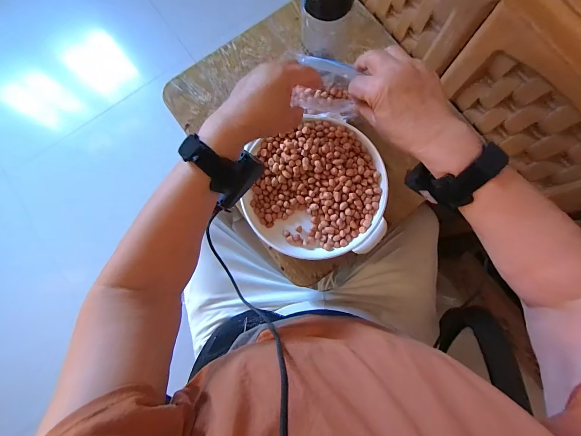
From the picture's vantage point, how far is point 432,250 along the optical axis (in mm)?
547

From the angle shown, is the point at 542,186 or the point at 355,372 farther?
the point at 542,186

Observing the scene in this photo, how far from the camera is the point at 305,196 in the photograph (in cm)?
44.8

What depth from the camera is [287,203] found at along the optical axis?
451mm

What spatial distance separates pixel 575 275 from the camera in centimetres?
23.3

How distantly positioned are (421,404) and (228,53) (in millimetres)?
580

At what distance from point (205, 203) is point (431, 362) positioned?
10.10 inches

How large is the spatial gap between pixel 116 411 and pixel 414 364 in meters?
0.229

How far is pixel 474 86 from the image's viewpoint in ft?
1.452

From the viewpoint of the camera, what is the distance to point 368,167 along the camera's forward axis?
1.464ft

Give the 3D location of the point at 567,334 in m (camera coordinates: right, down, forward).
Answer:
(0.230, 0.096, 0.235)

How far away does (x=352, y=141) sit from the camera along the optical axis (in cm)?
44.7

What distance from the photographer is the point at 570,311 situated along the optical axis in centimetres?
23.8

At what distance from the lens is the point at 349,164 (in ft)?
1.428

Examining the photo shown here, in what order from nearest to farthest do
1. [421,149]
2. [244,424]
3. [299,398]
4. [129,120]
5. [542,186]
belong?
1. [244,424]
2. [299,398]
3. [421,149]
4. [542,186]
5. [129,120]

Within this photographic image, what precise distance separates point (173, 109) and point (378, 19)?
1.362 ft

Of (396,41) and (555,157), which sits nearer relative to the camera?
(555,157)

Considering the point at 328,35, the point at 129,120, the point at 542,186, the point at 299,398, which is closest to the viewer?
the point at 299,398

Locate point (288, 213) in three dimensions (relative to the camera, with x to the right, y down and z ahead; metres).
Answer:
(-0.003, -0.008, 0.453)

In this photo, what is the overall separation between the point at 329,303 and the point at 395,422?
0.270 m

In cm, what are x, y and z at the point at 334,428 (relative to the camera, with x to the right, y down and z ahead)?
(3.2, 15.5, 20.9)

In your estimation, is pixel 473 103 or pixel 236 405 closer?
pixel 236 405

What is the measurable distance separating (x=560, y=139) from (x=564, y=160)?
0.111 ft
